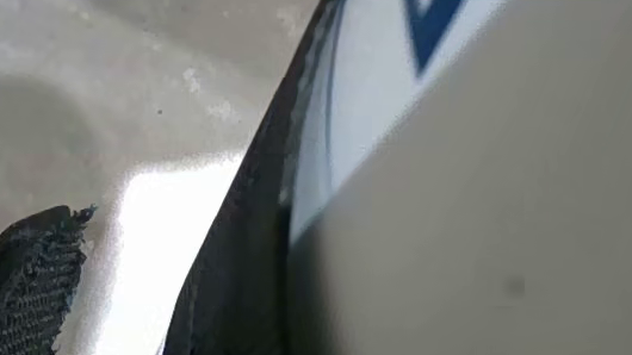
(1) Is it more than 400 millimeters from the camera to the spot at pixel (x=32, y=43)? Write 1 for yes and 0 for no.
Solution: 0
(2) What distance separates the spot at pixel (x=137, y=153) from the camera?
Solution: It's 271 millimeters away.
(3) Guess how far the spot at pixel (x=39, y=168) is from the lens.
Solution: The spot at pixel (x=39, y=168) sits about 257 millimeters away.
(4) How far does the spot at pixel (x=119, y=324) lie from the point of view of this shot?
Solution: The spot at pixel (x=119, y=324) sits about 239 millimeters away.
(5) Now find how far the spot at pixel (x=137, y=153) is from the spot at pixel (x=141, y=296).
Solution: Straight line: 53 millimeters.
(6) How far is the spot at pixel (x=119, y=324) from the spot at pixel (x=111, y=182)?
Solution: Just about 51 millimeters.
